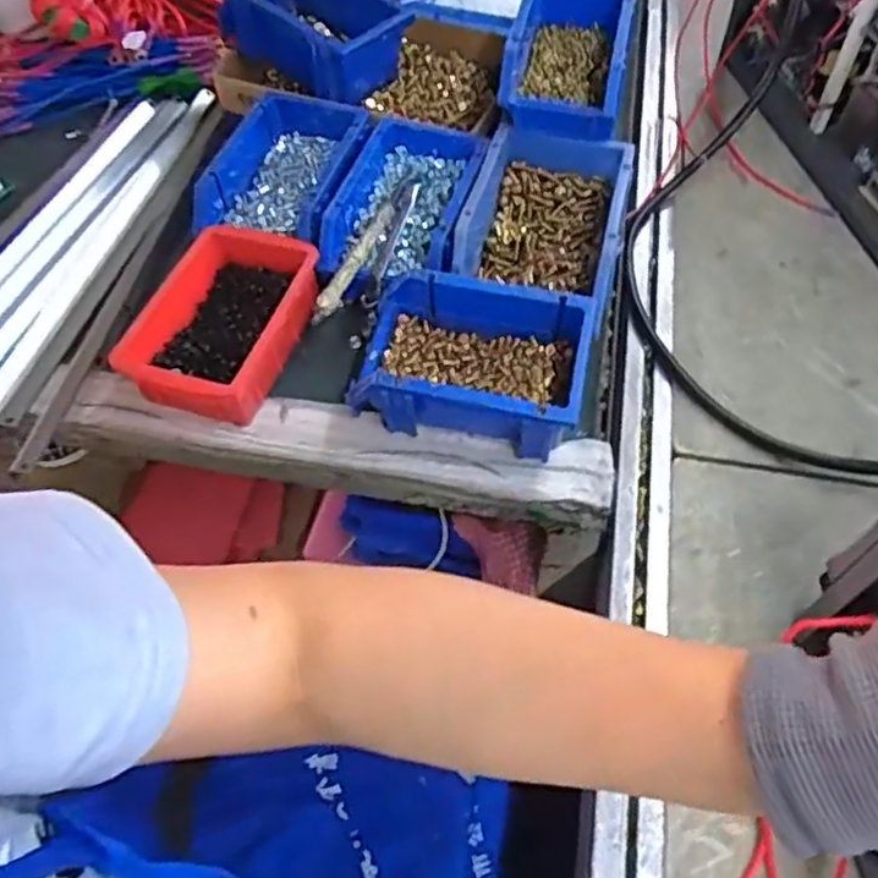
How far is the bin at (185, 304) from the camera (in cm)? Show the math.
Opposite edges: (273, 233), (168, 407)
True span ≈ 15.3 cm
Span in pixels = √((273 − 168)² + (407 − 233)²) = 203 px
Focal length ≈ 760 px
Depth = focal length × true span / span in pixels = 760 × 15.3 / 203 = 57.3 cm
